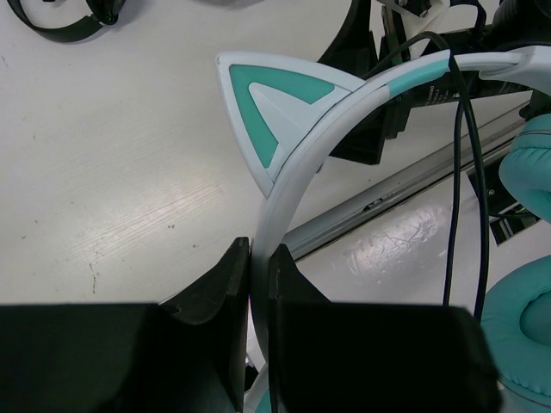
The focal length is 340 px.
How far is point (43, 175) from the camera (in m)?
0.439
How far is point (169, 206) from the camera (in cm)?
45.8
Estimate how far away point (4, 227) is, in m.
0.434
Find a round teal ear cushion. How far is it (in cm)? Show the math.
Pixel: (523, 359)
Edges: (516, 270), (516, 392)
Span in pixels = 392 − 270 = 122 px
Actual span ≈ 5.8 cm
Depth = focal length × actual span ÷ span in pixels = 340 × 5.8 ÷ 122 = 16.2 cm
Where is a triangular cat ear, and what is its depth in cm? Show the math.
Pixel: (278, 96)
Edges: (218, 57), (307, 133)
Span in pixels = √((307 − 218)² + (133 − 57)²) = 117 px
Actual span ≈ 4.1 cm
Depth = focal length × actual span ÷ span in pixels = 340 × 4.1 ÷ 117 = 11.9 cm
